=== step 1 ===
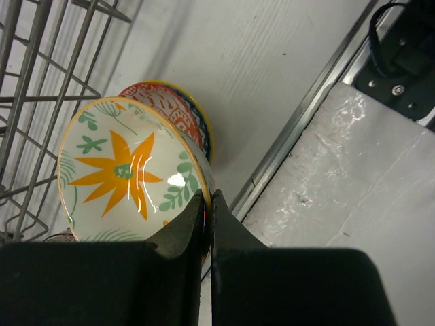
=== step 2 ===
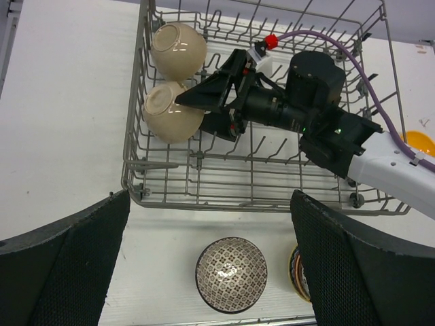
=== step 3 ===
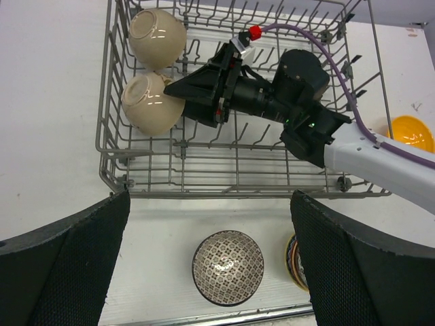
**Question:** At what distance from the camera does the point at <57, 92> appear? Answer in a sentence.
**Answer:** The distance from the camera to the point at <57, 92> is 0.533 meters.

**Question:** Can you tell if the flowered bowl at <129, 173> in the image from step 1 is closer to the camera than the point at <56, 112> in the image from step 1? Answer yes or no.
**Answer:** Yes

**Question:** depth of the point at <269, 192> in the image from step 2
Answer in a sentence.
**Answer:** Along the camera's viewing axis, the point at <269, 192> in the image from step 2 is 0.568 meters out.

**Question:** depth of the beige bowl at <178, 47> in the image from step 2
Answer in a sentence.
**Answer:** From the lens, the beige bowl at <178, 47> in the image from step 2 is about 0.477 meters away.

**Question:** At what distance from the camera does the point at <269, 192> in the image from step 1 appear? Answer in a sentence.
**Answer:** From the lens, the point at <269, 192> in the image from step 1 is about 0.301 meters away.

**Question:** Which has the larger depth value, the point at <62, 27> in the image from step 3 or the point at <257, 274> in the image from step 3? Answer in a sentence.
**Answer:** Of the two, the point at <62, 27> in the image from step 3 and the point at <257, 274> in the image from step 3, the farther is the point at <62, 27> in the image from step 3.

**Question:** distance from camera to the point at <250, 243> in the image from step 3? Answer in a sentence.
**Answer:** The point at <250, 243> in the image from step 3 sits 0.446 meters from the camera.

